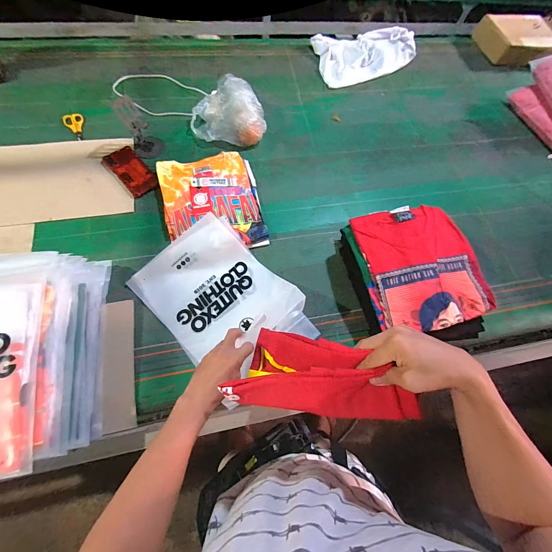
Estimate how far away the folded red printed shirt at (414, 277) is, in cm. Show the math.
Edges: (400, 207), (437, 331)
True size ≈ 27.3 cm
Size in the image = √((437 − 400)² + (331 − 207)²) = 129 px
Focal length ≈ 280 px
Depth = focal length × true size ÷ size in the image = 280 × 27.3 ÷ 129 = 59.3 cm
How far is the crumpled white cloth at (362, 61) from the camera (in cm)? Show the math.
Edges: (318, 63), (415, 53)
True size ≈ 36.0 cm
Size in the image = √((415 − 318)² + (63 − 53)²) = 98 px
Depth = focal length × true size ÷ size in the image = 280 × 36.0 ÷ 98 = 102.9 cm
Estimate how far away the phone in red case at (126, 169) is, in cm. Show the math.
Edges: (113, 151), (149, 192)
True size ≈ 14.3 cm
Size in the image = √((149 − 113)² + (192 − 151)²) = 55 px
Depth = focal length × true size ÷ size in the image = 280 × 14.3 ÷ 55 = 72.8 cm
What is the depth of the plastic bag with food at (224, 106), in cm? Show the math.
Edges: (190, 123), (266, 123)
True size ≈ 21.9 cm
Size in the image = 266 − 190 = 76 px
Depth = focal length × true size ÷ size in the image = 280 × 21.9 ÷ 76 = 80.7 cm
